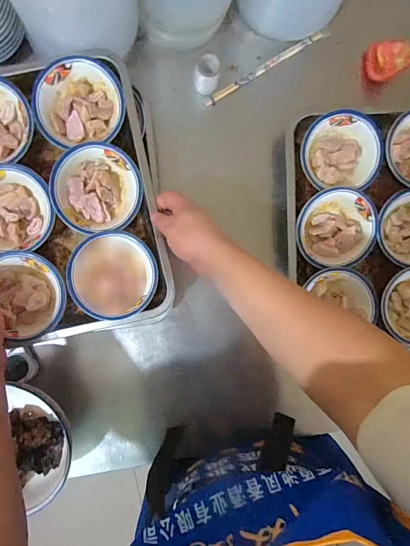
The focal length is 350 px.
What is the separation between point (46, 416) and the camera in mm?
525

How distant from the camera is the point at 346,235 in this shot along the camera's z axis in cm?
59.6

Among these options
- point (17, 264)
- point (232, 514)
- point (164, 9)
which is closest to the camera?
point (232, 514)

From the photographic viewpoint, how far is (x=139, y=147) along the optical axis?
0.52 m

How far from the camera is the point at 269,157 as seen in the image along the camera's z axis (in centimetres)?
64.5

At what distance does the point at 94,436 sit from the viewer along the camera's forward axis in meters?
0.57

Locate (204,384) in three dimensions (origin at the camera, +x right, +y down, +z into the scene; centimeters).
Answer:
(-0.3, 19.8, 59.9)

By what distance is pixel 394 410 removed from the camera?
0.959ft

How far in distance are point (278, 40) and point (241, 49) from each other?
0.06 m

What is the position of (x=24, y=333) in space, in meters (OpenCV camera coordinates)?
(-0.266, 0.089, 0.483)

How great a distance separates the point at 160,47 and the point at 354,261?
46.9 centimetres

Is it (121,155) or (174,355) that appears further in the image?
(174,355)

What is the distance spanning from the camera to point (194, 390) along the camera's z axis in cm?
59.1

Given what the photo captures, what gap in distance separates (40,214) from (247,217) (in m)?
0.33

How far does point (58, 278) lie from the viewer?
0.49m

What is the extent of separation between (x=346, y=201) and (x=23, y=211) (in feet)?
1.63

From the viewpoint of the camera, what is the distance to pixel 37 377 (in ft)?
1.79

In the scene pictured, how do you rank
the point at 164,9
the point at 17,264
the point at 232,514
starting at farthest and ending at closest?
1. the point at 164,9
2. the point at 17,264
3. the point at 232,514

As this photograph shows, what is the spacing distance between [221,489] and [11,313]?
0.37 metres

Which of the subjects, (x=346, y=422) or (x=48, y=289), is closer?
(x=346, y=422)

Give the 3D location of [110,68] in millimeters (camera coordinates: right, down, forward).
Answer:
(-136, -286, 509)

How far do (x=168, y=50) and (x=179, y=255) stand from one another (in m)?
0.37
